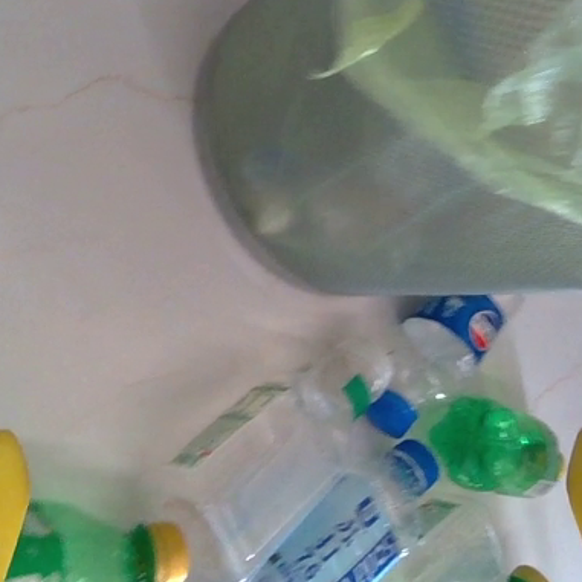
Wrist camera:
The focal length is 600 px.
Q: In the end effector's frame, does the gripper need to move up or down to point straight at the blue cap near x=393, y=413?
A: down
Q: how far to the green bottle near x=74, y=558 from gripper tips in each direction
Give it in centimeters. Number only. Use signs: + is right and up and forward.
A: -8.5, -14.1, +8.4
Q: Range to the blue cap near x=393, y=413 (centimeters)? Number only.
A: 38.0
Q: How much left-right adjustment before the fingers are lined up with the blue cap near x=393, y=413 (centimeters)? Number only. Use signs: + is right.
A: +6.4
